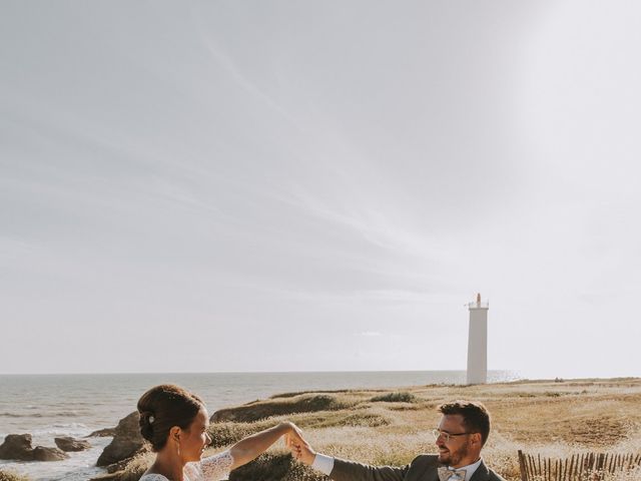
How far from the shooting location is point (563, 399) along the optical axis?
37.6 meters

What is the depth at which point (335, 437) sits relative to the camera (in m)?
21.4

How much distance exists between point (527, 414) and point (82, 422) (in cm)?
5639

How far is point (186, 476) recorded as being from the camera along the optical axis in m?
4.18

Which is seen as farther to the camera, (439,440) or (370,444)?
(370,444)

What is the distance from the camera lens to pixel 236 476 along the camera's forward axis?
18219 millimetres

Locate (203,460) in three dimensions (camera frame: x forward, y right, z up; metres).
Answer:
(4.66, -0.91, -1.72)

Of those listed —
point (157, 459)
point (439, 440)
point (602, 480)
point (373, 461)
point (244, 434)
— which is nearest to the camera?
point (157, 459)

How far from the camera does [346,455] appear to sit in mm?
17422

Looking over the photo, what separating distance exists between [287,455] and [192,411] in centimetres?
1540

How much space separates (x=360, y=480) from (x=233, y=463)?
1.92m

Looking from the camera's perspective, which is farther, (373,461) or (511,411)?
(511,411)

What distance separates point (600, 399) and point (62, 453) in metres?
35.6

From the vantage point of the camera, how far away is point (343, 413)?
108 ft

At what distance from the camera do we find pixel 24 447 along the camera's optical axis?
4000cm

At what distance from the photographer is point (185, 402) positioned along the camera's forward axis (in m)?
3.81

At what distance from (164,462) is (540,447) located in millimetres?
16728

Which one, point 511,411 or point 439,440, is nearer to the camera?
point 439,440

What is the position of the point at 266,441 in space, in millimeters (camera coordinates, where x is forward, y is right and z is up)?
(5062, -455, -1705)

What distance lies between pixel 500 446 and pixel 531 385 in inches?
1897

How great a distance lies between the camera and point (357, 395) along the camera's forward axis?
49.7 meters

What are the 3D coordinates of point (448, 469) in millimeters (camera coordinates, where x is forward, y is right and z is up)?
(5449, 1167, -2092)

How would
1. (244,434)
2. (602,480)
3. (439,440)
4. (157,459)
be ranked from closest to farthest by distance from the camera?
(157,459) < (439,440) < (602,480) < (244,434)
